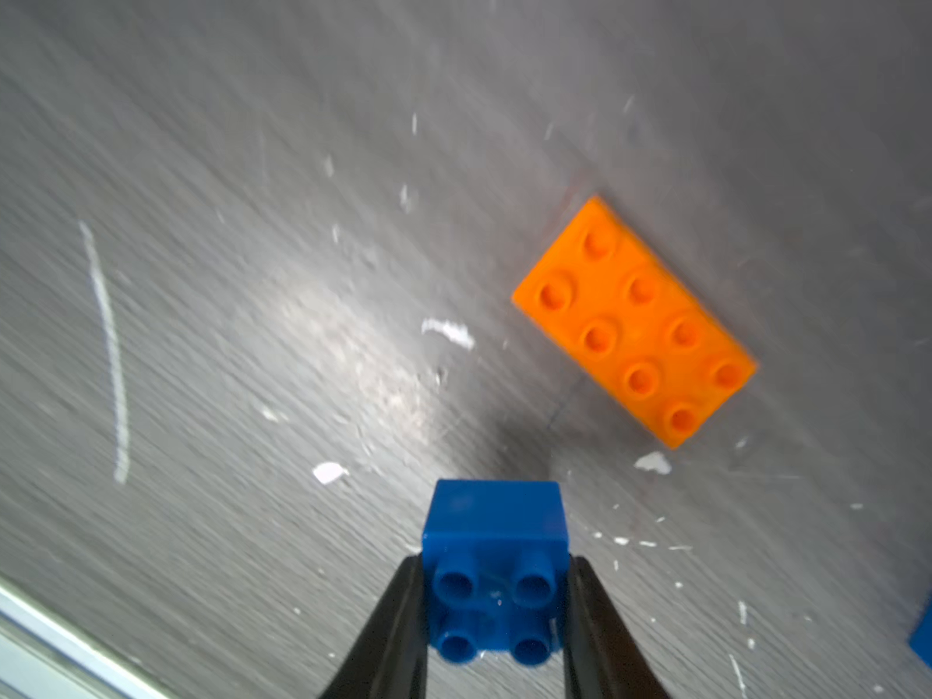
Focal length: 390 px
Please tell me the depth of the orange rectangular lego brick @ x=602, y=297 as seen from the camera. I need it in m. 0.100
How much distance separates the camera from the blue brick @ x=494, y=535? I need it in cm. 8.2
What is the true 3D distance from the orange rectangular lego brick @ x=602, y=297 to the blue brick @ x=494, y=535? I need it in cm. 5.8
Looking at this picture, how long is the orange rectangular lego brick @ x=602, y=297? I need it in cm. 6.0
